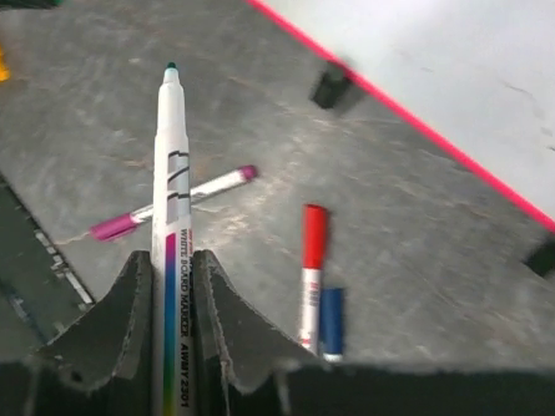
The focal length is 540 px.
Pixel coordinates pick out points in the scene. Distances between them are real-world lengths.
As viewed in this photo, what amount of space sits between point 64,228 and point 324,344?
0.231 meters

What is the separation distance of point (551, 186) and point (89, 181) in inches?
12.40

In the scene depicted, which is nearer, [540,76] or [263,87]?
[540,76]

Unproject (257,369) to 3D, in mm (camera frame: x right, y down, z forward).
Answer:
(-3, 22, 74)

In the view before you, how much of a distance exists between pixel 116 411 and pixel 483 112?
27.5cm

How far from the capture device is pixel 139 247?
0.407m

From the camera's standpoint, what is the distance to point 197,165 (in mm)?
394

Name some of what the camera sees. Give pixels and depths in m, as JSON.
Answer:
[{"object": "white marker", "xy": [172, 184], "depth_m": 0.142}]

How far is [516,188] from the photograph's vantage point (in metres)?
0.305

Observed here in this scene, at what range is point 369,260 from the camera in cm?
35.6

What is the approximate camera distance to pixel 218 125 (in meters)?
0.388

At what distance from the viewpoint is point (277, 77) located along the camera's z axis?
1.235ft

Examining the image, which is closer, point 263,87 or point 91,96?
point 263,87

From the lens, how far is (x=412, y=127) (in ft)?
1.148

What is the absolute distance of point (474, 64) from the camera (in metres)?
0.284

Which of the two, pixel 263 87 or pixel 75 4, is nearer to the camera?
pixel 263 87

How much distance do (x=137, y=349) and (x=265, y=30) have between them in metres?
0.332

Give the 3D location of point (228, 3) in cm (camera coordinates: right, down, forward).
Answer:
(-3.6, -14.9, 38.8)
